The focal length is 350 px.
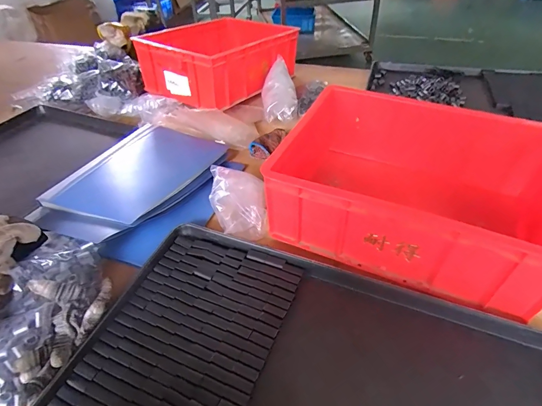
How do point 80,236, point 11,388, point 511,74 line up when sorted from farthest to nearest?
point 511,74 > point 80,236 > point 11,388

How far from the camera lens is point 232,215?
589mm

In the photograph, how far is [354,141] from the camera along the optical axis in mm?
728

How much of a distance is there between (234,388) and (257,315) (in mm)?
97

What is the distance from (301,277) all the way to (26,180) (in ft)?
2.167

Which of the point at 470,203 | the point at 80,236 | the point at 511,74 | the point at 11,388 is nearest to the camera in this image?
the point at 11,388

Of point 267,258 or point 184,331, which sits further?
point 267,258

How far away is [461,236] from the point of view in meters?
0.420

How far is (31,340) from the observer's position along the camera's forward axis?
427 millimetres

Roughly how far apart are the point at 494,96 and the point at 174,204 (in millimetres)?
895

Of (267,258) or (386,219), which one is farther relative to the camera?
(267,258)

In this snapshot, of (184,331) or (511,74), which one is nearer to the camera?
(184,331)

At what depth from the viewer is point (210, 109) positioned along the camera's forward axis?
868 mm

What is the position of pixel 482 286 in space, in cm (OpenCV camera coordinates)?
(27.9, 11.1, 45.9)

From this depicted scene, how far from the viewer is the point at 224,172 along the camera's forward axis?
66.0 cm

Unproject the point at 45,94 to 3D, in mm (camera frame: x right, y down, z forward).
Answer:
(-678, -328, 1033)

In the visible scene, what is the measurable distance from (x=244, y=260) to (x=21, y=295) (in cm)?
33.0

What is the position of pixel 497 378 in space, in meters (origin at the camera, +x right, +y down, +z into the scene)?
(0.272, 0.212, 0.416)

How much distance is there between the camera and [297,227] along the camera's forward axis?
1.854 feet

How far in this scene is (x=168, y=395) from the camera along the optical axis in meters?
0.412

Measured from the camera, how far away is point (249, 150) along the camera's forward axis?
789mm

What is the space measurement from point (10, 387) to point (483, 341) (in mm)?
591

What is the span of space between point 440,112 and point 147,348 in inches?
24.06
